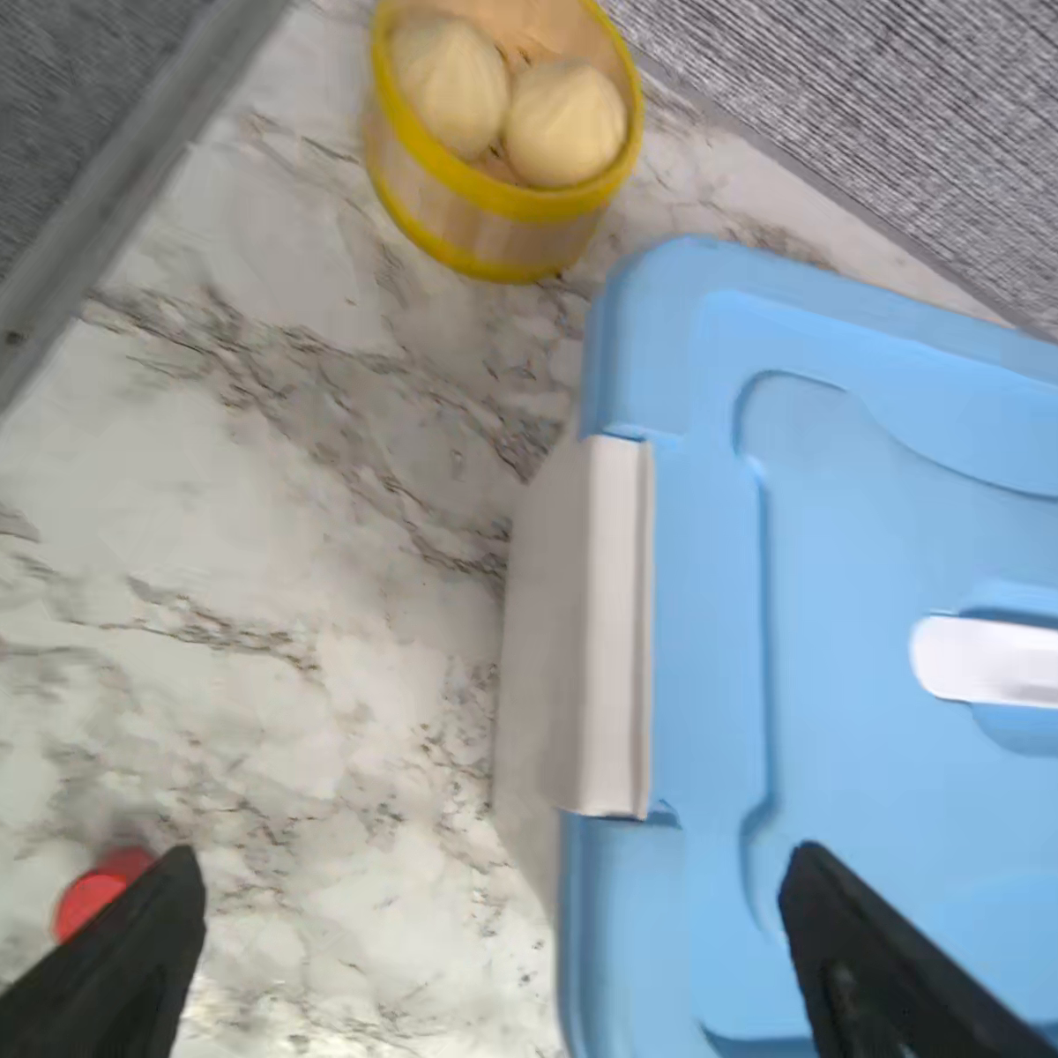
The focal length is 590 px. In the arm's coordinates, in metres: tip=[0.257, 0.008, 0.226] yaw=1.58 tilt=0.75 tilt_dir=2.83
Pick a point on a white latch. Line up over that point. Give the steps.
White latch: pixel (590, 623)
Going straight down, the gripper lands at: (359, 756)
Gap right in the image ≈ 0.041 m
Gap up in the image ≈ 0.044 m
Image right, in the arm's axes = (cos(yaw), sin(yaw)) = (cos(1.58), sin(1.58)) = (-0.009, 1.000)
Image up, in the arm's axes = (-sin(yaw), cos(yaw)) = (-1.000, -0.009)
Move = gap right × image right + gap up × image up = 0.041 × (-0.009, 1.000) + 0.044 × (-1.000, -0.009) = (-0.044, 0.041) m
Target = tip + move = (0.257, 0.008) + (-0.044, 0.041) = (0.213, 0.049) m
Length of the move = √((-0.044)² + 0.041²) = 0.060 m
Lined up before the move (within 0.02 m)? 0.060 ≥ 0.02, so no
